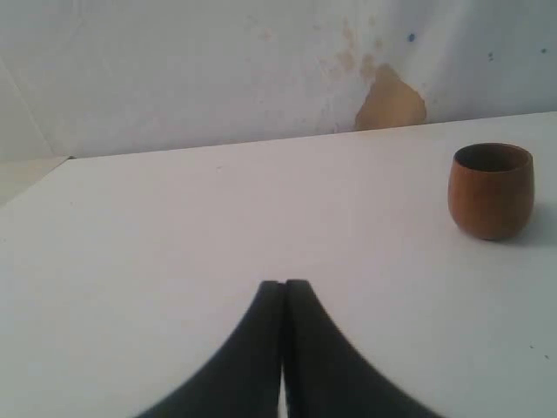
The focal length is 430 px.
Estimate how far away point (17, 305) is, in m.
0.439
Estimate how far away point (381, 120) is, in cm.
69.7
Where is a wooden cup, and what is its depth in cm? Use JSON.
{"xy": [490, 192], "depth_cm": 38.1}
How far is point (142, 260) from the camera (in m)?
0.477
